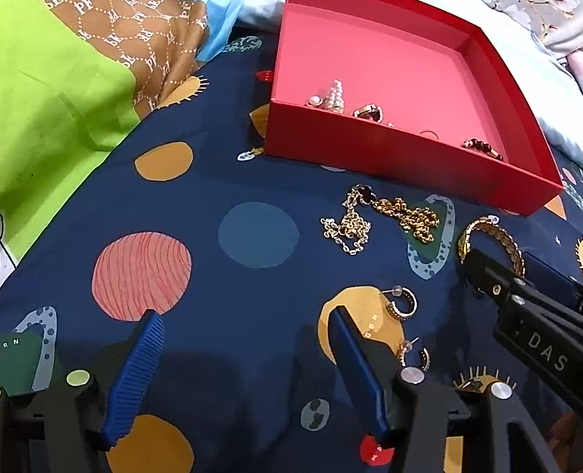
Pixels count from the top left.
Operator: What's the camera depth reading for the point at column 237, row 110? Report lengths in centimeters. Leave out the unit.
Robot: 22.4
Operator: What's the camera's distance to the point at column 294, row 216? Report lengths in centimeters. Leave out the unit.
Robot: 17.7
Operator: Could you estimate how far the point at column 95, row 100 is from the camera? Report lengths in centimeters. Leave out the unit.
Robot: 15.7
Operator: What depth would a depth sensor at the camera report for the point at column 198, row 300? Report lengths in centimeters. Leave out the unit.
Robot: 13.7
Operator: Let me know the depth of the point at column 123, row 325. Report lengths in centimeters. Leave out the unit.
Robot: 12.2
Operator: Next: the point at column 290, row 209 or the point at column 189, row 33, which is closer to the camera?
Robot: point at column 290, row 209
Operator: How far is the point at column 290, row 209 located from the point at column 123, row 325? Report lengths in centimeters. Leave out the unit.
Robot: 10.5
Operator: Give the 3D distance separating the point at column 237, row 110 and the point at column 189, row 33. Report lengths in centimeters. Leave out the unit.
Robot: 10.0
